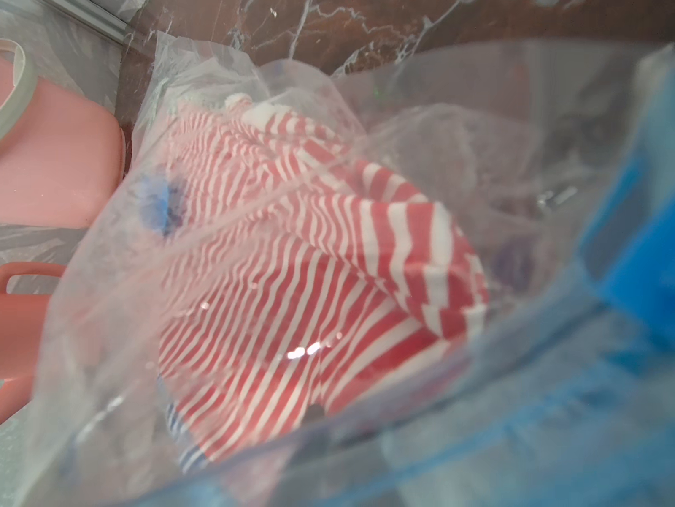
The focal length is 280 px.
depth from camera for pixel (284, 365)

I'd estimate 13.9cm.

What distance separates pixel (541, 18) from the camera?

Estimated at 10.7cm.

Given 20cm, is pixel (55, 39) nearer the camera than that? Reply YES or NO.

NO

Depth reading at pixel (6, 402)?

Close to 32.8cm.

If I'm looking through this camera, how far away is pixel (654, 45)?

Approximately 8.8cm.

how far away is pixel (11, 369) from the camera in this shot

31.7cm, roughly.

